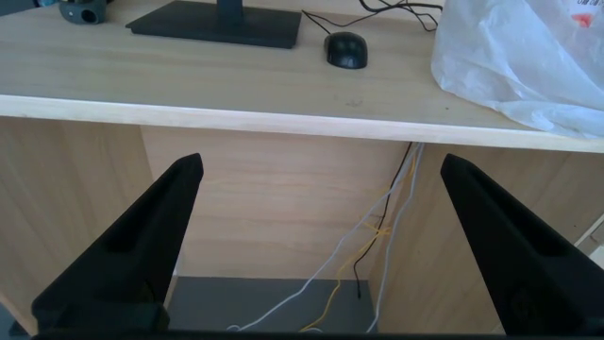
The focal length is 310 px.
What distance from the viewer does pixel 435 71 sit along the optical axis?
33.3 centimetres

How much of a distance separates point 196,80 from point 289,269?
92.3 cm

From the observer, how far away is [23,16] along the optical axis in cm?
42.2

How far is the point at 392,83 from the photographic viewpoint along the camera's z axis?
0.325 metres

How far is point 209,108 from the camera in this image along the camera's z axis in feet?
0.851

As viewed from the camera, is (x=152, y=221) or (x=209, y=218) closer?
(x=152, y=221)

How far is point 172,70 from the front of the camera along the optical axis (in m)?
0.310

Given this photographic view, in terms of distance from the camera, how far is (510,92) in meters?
0.287

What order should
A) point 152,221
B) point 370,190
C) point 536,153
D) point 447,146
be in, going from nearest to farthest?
point 152,221, point 536,153, point 447,146, point 370,190

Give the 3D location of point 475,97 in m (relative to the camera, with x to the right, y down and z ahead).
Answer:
(0.179, -0.077, 0.303)

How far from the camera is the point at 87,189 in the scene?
0.556m

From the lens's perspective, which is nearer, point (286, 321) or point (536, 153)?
point (536, 153)

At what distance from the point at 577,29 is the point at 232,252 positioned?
98.9cm

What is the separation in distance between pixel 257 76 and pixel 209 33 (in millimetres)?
128

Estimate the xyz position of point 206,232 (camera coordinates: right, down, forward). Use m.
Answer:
(-0.292, 0.186, 0.975)

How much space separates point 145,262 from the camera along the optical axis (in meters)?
0.081

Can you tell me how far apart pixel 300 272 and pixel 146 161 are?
65.2 cm

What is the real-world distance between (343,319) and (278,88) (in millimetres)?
947

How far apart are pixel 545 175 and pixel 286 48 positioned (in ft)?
1.337

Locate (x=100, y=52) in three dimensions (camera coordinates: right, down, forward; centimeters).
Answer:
(-21.7, -13.5, 33.5)

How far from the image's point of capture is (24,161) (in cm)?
41.9

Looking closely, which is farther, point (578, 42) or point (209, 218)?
point (209, 218)

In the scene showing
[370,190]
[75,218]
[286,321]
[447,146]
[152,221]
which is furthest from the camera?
[286,321]
